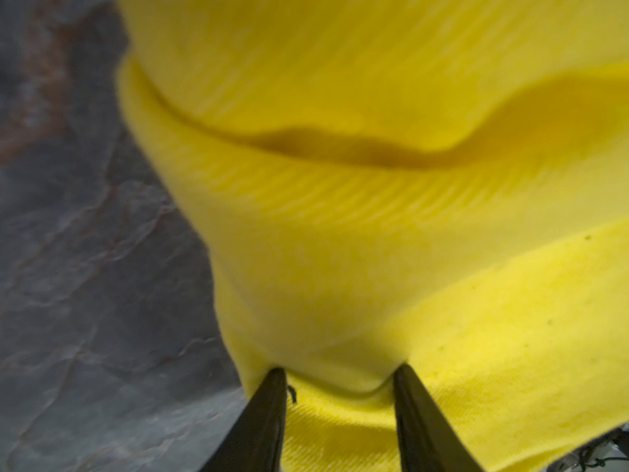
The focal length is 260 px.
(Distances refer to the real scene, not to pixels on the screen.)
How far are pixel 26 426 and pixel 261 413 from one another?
0.070 m

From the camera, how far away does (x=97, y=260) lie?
0.071 m

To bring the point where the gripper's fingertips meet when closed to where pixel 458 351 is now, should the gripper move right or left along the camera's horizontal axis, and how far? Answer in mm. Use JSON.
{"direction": "right", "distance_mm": 49}

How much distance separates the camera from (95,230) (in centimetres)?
6.8

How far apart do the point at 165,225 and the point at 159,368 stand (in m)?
0.046

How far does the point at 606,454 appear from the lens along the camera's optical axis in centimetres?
24.8

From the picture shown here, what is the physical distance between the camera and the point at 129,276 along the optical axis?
0.075m

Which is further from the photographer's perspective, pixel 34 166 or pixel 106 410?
pixel 106 410

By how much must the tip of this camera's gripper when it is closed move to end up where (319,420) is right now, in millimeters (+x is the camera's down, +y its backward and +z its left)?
(14, -3, 5)

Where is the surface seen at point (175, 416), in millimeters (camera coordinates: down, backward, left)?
(60, -98, 49)

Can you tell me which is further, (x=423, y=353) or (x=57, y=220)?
(x=423, y=353)

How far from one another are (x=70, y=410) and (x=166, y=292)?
4.6 centimetres

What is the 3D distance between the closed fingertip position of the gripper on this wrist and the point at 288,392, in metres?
0.016

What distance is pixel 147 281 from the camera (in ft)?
0.251

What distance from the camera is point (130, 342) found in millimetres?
82

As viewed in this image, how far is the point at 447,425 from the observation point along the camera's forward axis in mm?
66

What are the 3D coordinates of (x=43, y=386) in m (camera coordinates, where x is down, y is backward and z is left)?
(0.039, -0.080, 0.076)

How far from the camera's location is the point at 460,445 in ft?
0.199

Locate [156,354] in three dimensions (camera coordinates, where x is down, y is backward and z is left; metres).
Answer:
(0.034, -0.086, 0.049)

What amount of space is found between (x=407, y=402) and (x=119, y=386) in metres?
0.088

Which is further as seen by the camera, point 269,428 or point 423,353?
point 423,353

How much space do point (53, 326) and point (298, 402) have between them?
0.241ft

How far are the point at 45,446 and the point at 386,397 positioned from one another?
0.109m

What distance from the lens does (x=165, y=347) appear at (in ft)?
0.282
